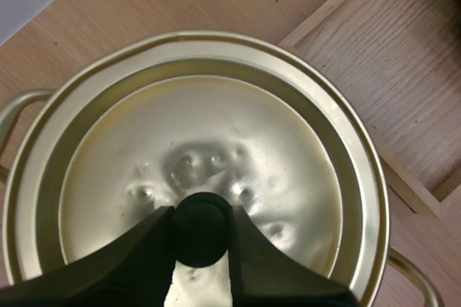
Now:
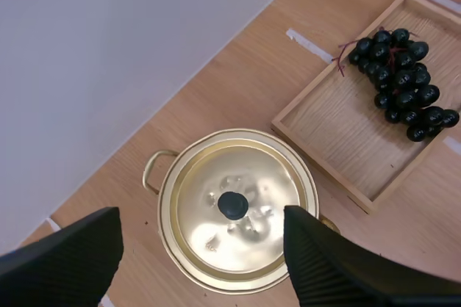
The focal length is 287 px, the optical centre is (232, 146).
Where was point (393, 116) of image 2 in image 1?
out of view
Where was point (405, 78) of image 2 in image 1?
out of view
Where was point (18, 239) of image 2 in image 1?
out of view
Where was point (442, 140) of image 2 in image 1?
out of view
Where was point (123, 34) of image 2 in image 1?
out of view
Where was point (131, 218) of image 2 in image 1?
hidden
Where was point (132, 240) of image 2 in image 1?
hidden
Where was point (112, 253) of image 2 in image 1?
on the gripper
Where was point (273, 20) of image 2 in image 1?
out of view
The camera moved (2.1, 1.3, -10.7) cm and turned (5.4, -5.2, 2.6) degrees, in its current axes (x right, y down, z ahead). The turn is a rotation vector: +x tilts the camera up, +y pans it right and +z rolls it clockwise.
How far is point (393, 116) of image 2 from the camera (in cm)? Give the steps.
Same point in image 1: out of view, so can't triangulate
Depth ≈ 29.8 cm
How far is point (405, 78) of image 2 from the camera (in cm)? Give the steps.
Same point in image 1: out of view, so can't triangulate
Depth ≈ 27.7 cm
